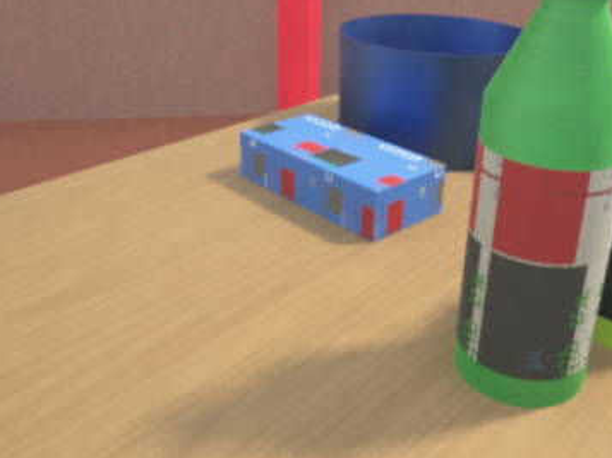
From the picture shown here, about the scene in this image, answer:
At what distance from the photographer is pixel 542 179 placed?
0.26 m

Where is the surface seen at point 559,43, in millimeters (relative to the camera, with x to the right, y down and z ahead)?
(95, -69, 252)

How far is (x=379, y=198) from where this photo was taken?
434 mm

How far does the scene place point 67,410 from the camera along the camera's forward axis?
314mm

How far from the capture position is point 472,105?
52.5cm

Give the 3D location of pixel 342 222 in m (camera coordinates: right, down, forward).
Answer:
(0.024, -0.005, 0.463)

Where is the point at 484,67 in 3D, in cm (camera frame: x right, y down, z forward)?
(13.4, -12.1, 51.2)

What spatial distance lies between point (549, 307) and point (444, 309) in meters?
0.10

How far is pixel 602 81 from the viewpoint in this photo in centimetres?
25.1

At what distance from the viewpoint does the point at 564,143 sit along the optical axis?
256mm

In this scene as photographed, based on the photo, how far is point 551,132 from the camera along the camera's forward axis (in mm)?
255

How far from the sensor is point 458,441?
29.5cm

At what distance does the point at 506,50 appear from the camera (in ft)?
2.05
